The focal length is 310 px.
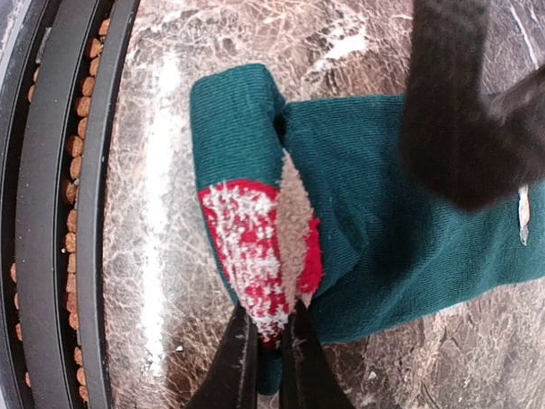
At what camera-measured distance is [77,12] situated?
0.09 metres

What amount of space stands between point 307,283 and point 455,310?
0.237 ft

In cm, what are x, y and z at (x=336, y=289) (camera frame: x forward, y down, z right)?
(9.6, 2.8, 2.1)

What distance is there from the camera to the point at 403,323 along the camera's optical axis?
10.1cm

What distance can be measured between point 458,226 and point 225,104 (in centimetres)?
9.2

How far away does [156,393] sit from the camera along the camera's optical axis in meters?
0.09

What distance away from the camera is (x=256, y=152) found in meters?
0.07

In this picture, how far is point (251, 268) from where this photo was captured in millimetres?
72

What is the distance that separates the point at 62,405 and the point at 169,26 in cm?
15.7

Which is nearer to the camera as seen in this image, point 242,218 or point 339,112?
point 242,218

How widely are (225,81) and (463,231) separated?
99mm

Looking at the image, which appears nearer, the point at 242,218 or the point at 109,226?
the point at 242,218

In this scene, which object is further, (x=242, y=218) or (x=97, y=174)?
(x=97, y=174)

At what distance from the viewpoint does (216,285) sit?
9.6 centimetres

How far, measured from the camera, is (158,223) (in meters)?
0.10

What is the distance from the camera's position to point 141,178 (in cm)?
9.5

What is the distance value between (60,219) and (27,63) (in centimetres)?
7.1

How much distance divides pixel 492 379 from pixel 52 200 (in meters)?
0.21

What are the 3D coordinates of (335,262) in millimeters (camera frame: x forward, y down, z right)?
(95, 18, 20)

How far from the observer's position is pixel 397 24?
107mm

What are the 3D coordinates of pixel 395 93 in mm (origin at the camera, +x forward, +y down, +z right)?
(105, -42, 47)
